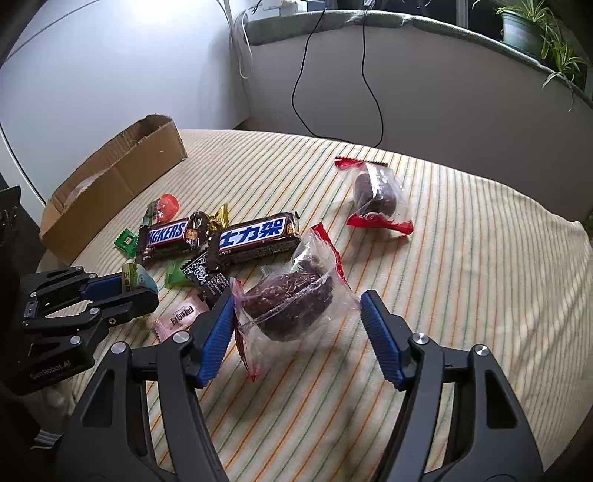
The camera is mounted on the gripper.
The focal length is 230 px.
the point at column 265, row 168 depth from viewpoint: 242 millimetres
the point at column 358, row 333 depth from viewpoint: 127 millimetres
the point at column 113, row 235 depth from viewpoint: 211 millimetres
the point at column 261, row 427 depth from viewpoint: 96 millimetres
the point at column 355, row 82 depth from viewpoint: 425 millimetres
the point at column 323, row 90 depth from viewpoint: 471 millimetres
